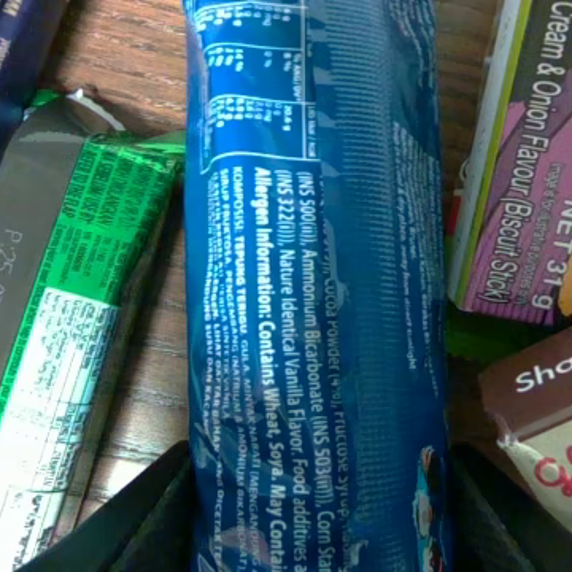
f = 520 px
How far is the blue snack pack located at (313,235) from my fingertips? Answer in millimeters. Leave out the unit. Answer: 48
